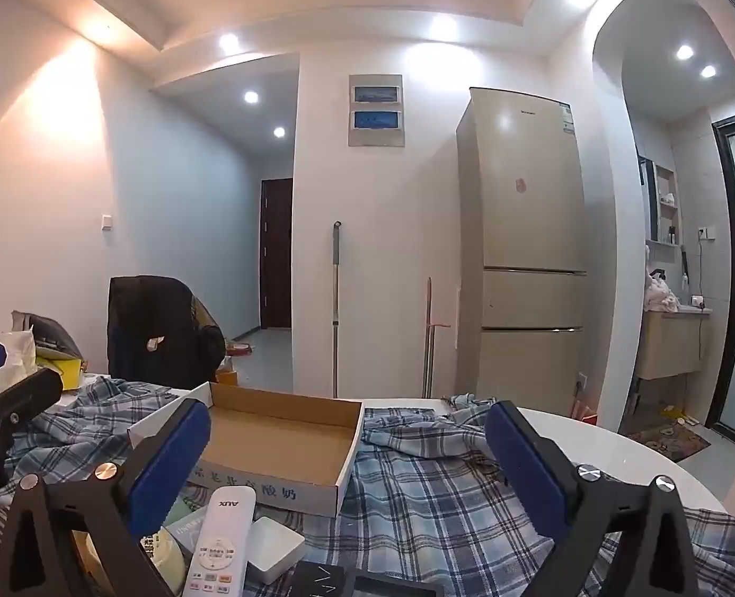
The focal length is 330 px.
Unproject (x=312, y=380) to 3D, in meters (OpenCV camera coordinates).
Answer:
(-0.319, 0.476, 1.842)

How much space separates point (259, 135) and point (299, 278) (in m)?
2.55

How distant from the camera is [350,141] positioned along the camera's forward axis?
1731 millimetres

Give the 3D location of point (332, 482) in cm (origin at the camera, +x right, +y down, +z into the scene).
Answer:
(-3.4, 18.9, 29.6)

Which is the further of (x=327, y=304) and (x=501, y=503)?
(x=327, y=304)

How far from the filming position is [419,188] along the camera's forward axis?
173.2 centimetres

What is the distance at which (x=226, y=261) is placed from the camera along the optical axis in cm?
347.7

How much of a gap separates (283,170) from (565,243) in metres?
4.08

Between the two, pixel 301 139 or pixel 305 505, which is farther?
pixel 301 139

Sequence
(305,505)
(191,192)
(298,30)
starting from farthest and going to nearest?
(191,192)
(298,30)
(305,505)

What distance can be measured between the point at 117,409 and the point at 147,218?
2.30 meters

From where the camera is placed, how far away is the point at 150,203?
206.7 cm

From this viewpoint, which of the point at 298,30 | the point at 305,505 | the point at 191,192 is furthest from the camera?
the point at 191,192

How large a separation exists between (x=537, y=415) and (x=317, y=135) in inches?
71.35

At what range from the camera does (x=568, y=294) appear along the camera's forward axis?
1244 millimetres

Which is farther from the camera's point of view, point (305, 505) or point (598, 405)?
point (598, 405)

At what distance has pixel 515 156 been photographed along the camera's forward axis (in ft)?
3.95

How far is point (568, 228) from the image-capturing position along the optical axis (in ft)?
3.98

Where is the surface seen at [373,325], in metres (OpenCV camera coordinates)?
(0.033, 0.149, 1.799)

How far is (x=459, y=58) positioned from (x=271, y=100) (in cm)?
172.5

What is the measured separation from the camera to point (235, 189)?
3.63m

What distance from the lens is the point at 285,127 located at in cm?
318.4

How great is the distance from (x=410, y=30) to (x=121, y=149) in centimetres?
210.7
